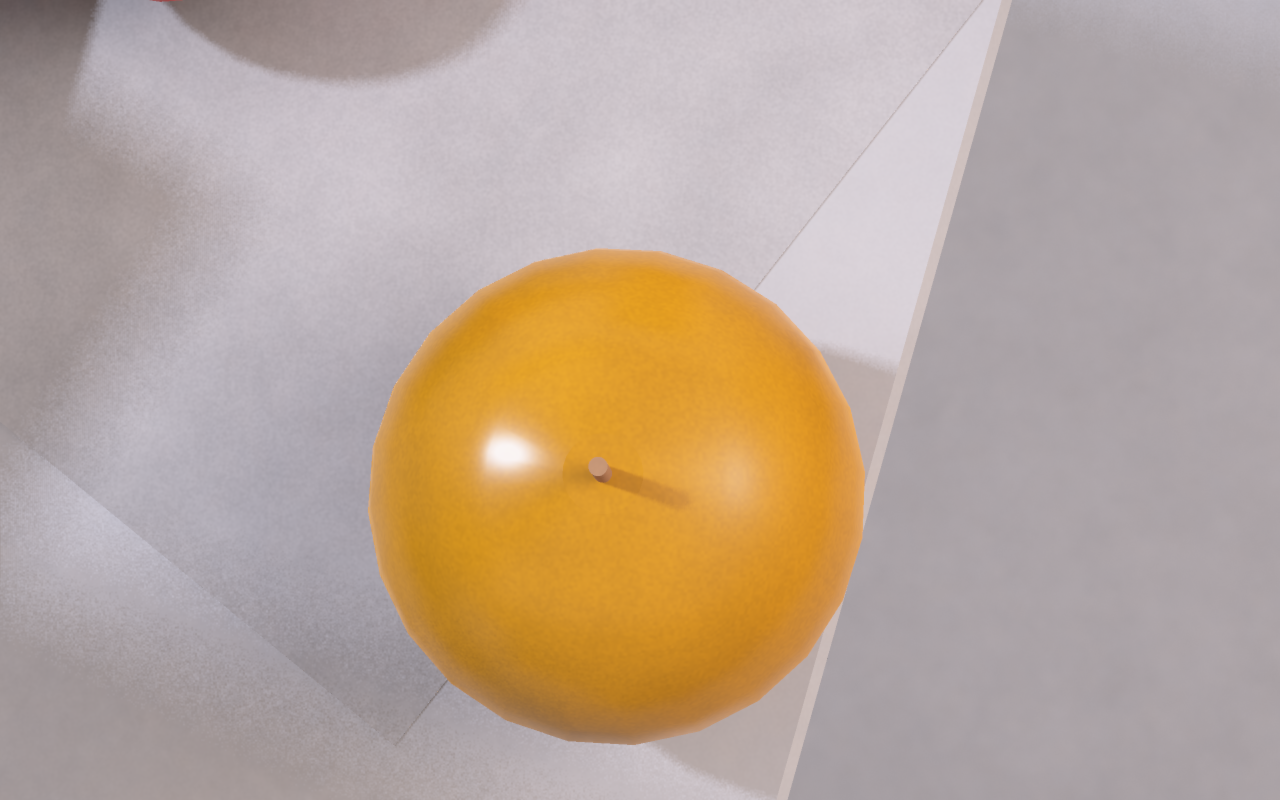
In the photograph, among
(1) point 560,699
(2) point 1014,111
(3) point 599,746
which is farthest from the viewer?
(2) point 1014,111

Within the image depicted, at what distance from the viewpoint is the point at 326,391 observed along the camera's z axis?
30.6 cm

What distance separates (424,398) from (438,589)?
0.090 feet

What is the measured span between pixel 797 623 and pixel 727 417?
0.033 m

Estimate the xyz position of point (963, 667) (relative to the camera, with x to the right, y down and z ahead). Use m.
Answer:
(0.230, 0.190, 1.204)

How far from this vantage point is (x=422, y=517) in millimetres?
239

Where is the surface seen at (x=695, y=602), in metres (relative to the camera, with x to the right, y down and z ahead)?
(0.008, 0.028, 0.232)

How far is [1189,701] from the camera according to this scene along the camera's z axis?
1.195m

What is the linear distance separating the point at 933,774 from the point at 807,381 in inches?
39.47

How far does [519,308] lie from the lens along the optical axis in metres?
0.244

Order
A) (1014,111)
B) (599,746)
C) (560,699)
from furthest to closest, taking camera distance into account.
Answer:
(1014,111) → (599,746) → (560,699)

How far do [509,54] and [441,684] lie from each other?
0.378ft

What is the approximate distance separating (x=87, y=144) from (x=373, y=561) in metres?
0.095

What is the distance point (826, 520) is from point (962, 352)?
1.016 m

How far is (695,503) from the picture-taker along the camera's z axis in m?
0.231

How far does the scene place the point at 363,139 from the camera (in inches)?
12.27

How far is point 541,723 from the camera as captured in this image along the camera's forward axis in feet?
0.818

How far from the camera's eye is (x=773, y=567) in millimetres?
236

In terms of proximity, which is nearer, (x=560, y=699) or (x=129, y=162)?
(x=560, y=699)

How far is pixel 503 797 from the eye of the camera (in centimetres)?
29.5

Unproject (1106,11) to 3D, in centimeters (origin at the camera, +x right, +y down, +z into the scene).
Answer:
(34.8, -29.0, 126.4)

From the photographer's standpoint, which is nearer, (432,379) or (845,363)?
(432,379)

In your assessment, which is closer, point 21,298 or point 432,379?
point 432,379
